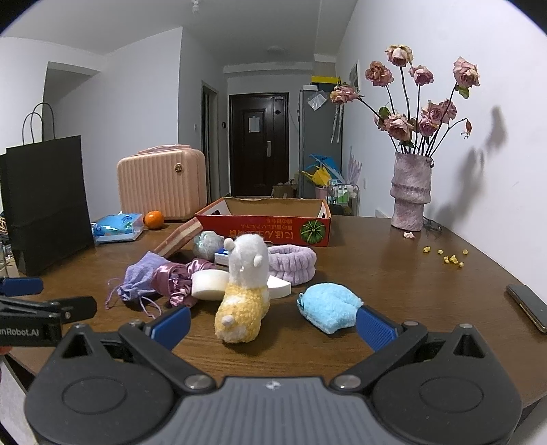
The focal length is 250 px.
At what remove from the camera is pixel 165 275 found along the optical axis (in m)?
0.34

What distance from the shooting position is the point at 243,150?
483.8 centimetres

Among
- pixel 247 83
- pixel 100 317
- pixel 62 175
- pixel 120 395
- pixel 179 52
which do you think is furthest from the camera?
pixel 247 83

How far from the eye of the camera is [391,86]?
1.22 metres

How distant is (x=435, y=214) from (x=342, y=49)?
2.90 metres

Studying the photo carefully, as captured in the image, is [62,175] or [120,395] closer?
[120,395]

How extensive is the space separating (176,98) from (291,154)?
274.3 cm

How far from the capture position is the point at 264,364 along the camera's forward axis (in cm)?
26.6

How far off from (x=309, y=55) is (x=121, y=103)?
10.258ft

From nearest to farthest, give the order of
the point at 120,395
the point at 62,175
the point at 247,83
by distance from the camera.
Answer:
the point at 120,395
the point at 62,175
the point at 247,83

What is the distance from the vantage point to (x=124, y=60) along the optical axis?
2.28m

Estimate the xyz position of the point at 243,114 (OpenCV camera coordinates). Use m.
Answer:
(-0.605, -2.641, 4.565)

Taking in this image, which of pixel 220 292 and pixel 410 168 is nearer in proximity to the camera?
pixel 220 292

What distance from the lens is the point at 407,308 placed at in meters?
0.36

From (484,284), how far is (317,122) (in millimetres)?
3047

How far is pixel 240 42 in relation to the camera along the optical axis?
2.93 metres

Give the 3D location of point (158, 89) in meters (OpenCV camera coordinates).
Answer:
(-1.428, -1.943, 2.461)

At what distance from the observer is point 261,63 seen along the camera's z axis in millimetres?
3884

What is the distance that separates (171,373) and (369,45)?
2.30 meters

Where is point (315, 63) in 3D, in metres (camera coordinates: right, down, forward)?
(0.644, -2.877, 3.206)

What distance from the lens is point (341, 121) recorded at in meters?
2.90

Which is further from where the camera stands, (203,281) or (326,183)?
(326,183)

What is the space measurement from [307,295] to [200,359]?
0.539 ft
